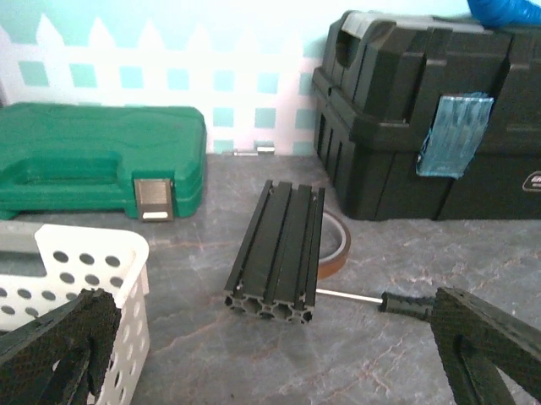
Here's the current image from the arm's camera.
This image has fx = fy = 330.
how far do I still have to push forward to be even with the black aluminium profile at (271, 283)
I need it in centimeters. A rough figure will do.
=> 11
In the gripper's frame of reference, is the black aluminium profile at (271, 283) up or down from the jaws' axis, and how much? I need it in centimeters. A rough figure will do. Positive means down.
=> 8
